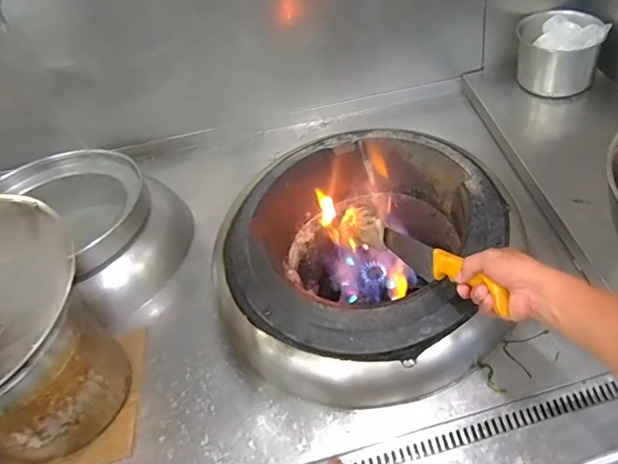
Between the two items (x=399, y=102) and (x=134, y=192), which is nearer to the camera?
(x=134, y=192)

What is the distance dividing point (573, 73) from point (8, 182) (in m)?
1.148

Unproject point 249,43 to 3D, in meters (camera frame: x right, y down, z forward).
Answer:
(-0.125, -0.426, 1.131)

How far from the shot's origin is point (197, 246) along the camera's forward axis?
1.076 metres

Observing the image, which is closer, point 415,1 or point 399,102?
point 415,1

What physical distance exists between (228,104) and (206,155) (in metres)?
0.140

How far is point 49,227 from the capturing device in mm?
756

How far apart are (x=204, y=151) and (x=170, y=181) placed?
0.111 m

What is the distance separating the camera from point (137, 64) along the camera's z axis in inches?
44.70

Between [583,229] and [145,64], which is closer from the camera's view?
[583,229]

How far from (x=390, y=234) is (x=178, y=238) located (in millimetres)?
486

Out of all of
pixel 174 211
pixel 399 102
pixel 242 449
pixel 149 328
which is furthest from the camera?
pixel 399 102

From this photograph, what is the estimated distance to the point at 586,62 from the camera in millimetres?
972

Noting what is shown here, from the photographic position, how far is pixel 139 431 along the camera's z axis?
0.813 metres

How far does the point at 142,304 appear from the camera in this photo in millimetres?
970

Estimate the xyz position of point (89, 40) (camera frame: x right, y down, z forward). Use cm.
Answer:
(-43.7, -39.5, 110.1)

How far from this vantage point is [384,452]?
68.6 centimetres

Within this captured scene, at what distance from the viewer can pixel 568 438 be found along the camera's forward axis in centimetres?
63.5

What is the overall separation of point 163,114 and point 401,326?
80.9 cm

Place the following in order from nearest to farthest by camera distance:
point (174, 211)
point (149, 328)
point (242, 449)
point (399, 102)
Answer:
point (242, 449) < point (149, 328) < point (174, 211) < point (399, 102)

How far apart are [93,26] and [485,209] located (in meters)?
0.860

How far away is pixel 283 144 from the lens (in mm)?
1289

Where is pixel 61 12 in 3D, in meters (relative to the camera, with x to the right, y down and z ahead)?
(-0.467, -0.429, 1.049)
